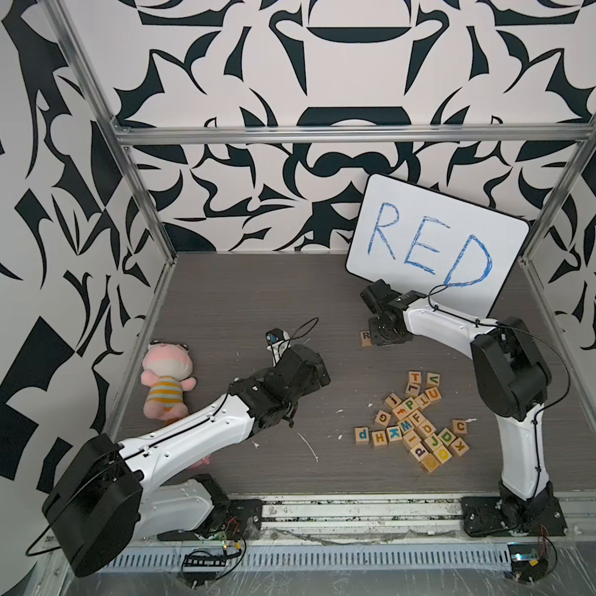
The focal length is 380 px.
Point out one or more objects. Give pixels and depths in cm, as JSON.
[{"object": "wooden block letter D", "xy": [446, 436], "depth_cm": 83.6}, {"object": "wooden block letter H", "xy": [379, 437], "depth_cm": 83.5}, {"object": "pink plush toy", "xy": [168, 367], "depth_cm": 89.3}, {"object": "yellow faced wooden block", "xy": [429, 462], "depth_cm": 80.4}, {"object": "wooden block letter J", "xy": [434, 441], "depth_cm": 83.1}, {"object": "wooden block letter G", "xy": [382, 419], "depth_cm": 85.9}]
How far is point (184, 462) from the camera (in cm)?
48.8
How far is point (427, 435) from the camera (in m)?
0.84
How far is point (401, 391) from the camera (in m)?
0.93
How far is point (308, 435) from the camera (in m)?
0.87
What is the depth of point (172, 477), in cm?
48.7
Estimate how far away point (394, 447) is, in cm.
84.2
